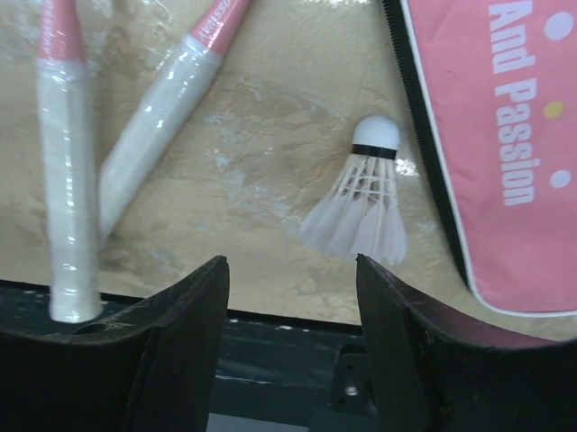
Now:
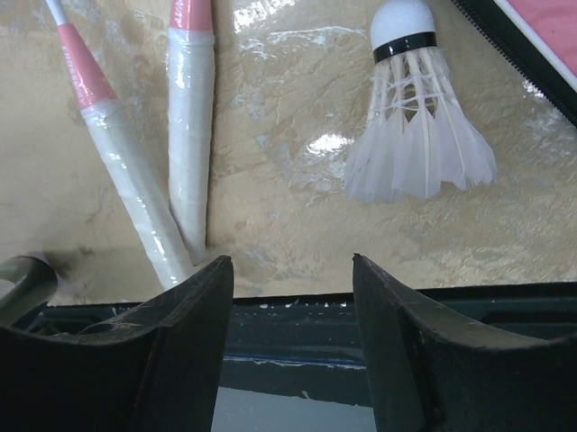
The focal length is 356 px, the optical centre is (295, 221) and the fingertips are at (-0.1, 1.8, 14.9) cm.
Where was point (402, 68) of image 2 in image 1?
[373, 167]
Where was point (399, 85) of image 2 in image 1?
[370, 179]
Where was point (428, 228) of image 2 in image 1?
[329, 274]
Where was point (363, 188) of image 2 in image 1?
[327, 242]
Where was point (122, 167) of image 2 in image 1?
[63, 136]
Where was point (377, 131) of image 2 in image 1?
[345, 205]
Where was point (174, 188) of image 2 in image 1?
[109, 174]
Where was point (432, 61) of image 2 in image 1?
[392, 171]
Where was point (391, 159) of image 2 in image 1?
[355, 230]
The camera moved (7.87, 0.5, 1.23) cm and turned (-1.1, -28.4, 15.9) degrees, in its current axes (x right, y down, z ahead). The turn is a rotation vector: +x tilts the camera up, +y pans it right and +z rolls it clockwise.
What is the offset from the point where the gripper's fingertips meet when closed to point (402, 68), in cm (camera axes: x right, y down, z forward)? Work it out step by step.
Same point in image 1: (373, 167)
Lens distortion: small
Corrected for the turn = (373, 167) rotated by (1.1, 28.4, -15.9) degrees = (572, 90)
Shift in x = 572 - 402 = 170 px
Pixels from centre = 572 - 295 = 277 px
Depth = (focal length * move right - pixels from centre * move ahead) / shift = (356 * 7.87 - 277 * 1.23) / 170 = (2801.72 - 340.71) / 170 = 2461.01 / 170 = 14.5 cm
Right of the camera = (x - centre x) * depth / focal length = (402 - 295) * 14.5 / 356 = 4.4 cm
Down from the camera = (y - centre y) * depth / focal length = (68 - 221) * 14.5 / 356 = -6.2 cm
Offset = (right, down, depth) - fingertips = (4.4, -6.2, 14.5) - (-0.1, 1.8, 14.9) = (4.5, -8.0, -0.4) cm
Between the fingers? no
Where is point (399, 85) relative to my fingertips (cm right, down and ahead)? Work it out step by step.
Same point in image 1: (370, 179)
Lens distortion: small
Corrected for the turn = (370, 179) rotated by (1.1, 28.4, -15.9) degrees = (572, 106)
Shift in x = 572 - 399 = 173 px
Pixels from centre = 572 - 295 = 277 px
Depth = (focal length * move right - pixels from centre * move ahead) / shift = (356 * 7.87 - 277 * 1.23) / 173 = (2801.72 - 340.71) / 173 = 2461.01 / 173 = 14.2 cm
Right of the camera = (x - centre x) * depth / focal length = (399 - 295) * 14.2 / 356 = 4.1 cm
Down from the camera = (y - centre y) * depth / focal length = (85 - 221) * 14.2 / 356 = -5.4 cm
Offset = (right, down, depth) - fingertips = (4.1, -5.4, 14.2) - (-0.1, 1.8, 14.9) = (4.2, -7.2, -0.7) cm
Between the fingers? no
